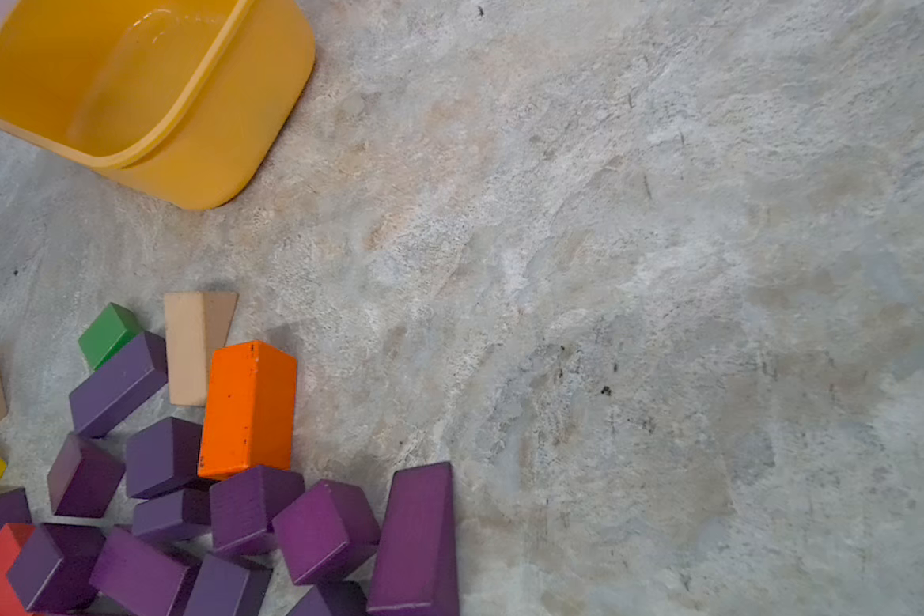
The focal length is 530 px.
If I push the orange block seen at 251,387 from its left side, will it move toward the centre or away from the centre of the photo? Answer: toward the centre
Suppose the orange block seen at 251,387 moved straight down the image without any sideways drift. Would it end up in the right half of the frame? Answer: no
